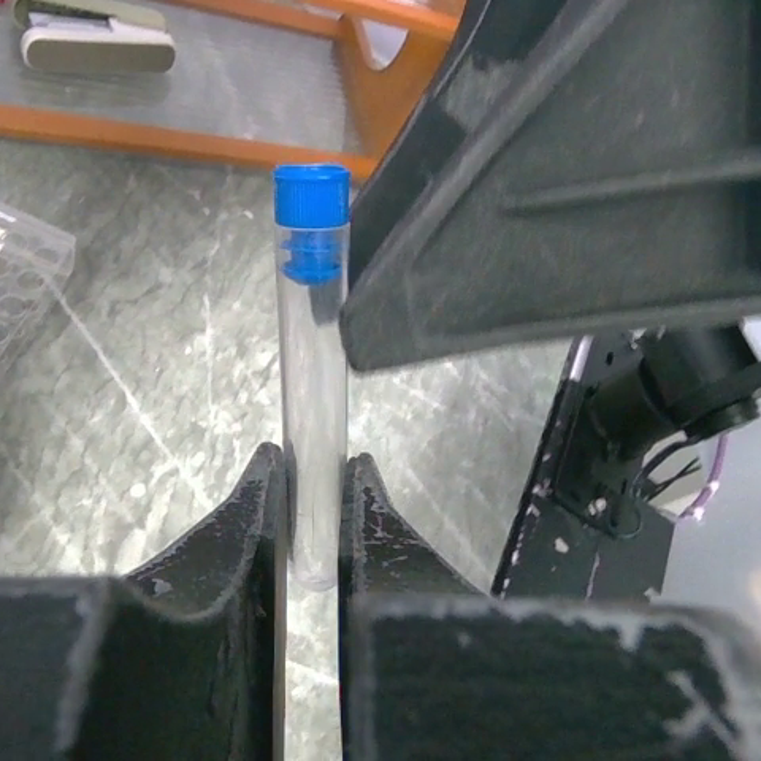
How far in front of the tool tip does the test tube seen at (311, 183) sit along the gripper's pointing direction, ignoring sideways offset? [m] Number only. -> 0.013
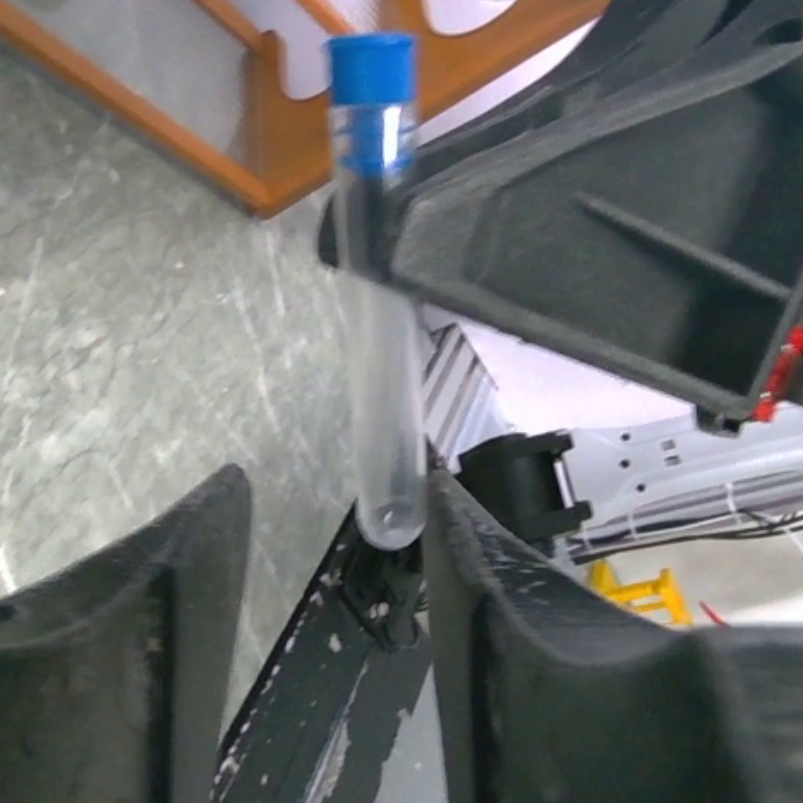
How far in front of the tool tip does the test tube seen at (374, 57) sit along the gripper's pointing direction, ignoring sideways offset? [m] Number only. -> 0.017
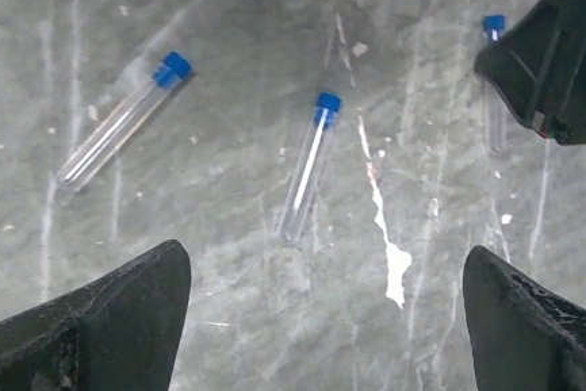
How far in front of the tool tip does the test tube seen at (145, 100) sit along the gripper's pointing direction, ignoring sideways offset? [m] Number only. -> 0.132
